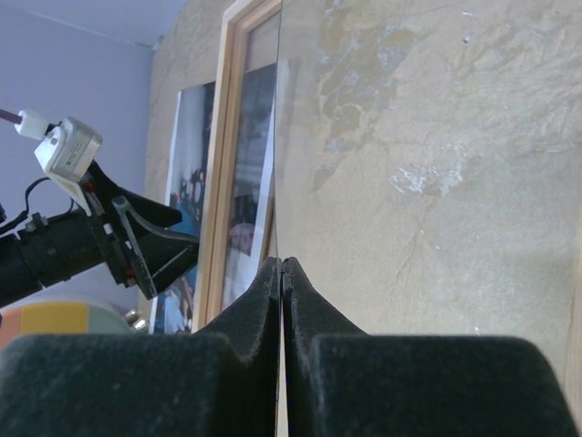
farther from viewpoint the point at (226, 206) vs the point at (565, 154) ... The point at (226, 206).
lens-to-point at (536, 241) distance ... 15.5 cm.
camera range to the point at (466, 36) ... 18.8 cm.
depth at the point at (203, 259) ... 38.7 cm.
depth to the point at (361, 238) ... 23.7 cm.
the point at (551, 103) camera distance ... 15.5 cm.
